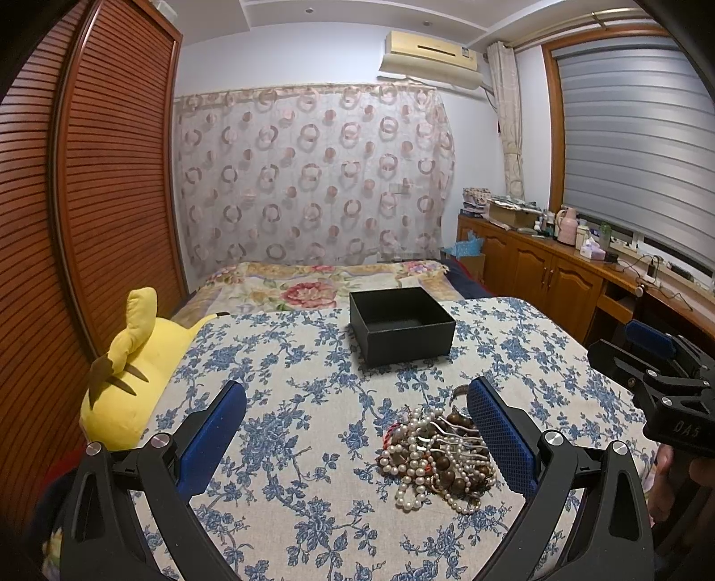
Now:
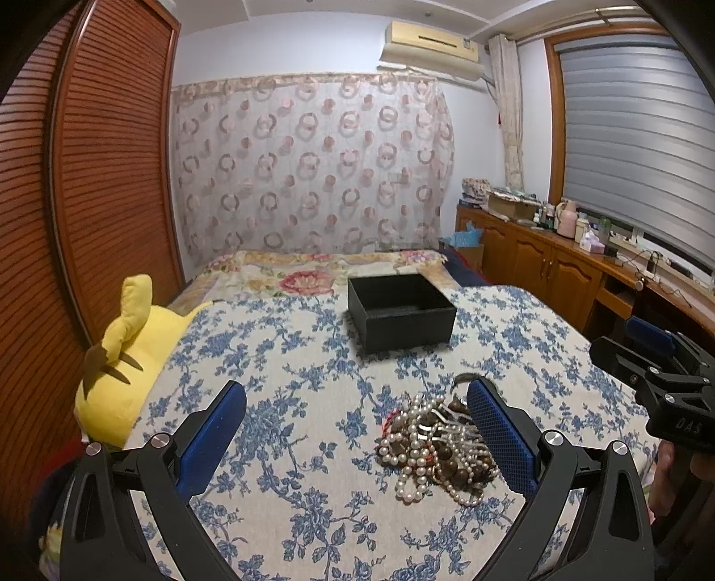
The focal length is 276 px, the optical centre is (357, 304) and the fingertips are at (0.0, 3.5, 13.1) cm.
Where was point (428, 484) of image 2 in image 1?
[427, 493]
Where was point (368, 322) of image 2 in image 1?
[369, 336]
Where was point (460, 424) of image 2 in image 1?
[458, 435]
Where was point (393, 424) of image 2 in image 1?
[393, 436]
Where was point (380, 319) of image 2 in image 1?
[380, 333]
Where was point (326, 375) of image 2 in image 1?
[329, 388]
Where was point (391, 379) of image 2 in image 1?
[392, 392]
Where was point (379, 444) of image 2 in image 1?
[380, 455]
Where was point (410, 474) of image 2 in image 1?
[409, 483]
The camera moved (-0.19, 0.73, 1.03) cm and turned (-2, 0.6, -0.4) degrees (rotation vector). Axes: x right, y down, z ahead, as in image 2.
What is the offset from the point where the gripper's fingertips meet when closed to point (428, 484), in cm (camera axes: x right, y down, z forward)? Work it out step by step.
Same point in image 1: (427, 493)
Lens distortion: too large to triangulate
Estimated depth: about 19.5 cm
Right of the camera: about 6.2 cm
Down from the camera: about 15.6 cm
Offset = (right, down, depth) - fingertips = (6.2, 15.6, 19.5) - (0.0, 3.5, 13.1) = (6.2, 12.1, 6.4) cm
Would closing now pinch that exact spot? no
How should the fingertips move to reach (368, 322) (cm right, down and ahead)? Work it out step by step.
Same point in image 1: (369, 336)
Lens distortion: small
Without the rotation = (369, 336) rotated by (2, -0.6, 0.4) degrees = (366, 326)
Parallax in y = 326 - 322 = 4 px, too small to triangulate
Estimated depth: about 33.3 cm
Right of the camera = (x - centre x) * depth / focal length = (368 - 357) * 33.3 / 276 = 1.3 cm
Down from the camera = (y - centre y) * depth / focal length = (322 - 304) * 33.3 / 276 = 2.2 cm
Offset = (right, down, depth) - fingertips = (1.3, 2.2, 33.3) - (0.0, 3.5, 13.1) = (1.3, -1.3, 20.2) cm
Would closing now pinch that exact spot? no
